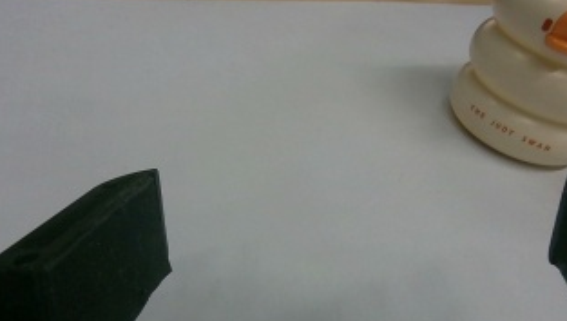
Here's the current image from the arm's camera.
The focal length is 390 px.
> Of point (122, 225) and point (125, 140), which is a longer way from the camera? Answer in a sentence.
The farther one is point (125, 140).
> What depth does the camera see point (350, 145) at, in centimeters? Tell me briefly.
23.1 cm.
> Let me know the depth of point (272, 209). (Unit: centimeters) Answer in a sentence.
The camera is 18.7 cm from point (272, 209).
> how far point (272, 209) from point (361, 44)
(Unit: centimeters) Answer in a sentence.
The distance is about 20.6 cm.
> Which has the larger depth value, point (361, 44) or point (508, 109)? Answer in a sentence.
Point (361, 44) is further away.
